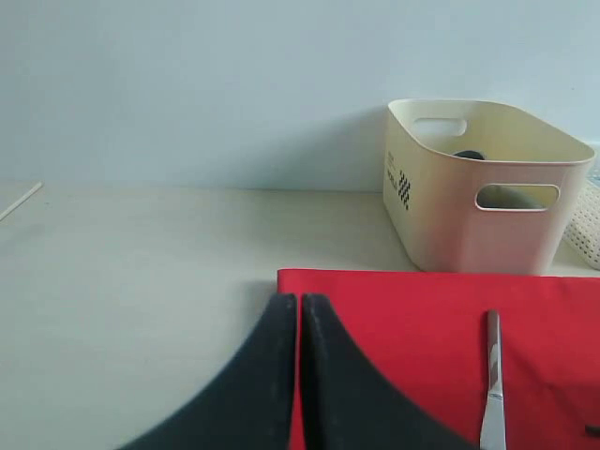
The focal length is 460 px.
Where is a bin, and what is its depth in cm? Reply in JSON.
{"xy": [477, 216], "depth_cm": 46.8}
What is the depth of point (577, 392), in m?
0.359
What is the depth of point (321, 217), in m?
0.633
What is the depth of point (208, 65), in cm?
62.4
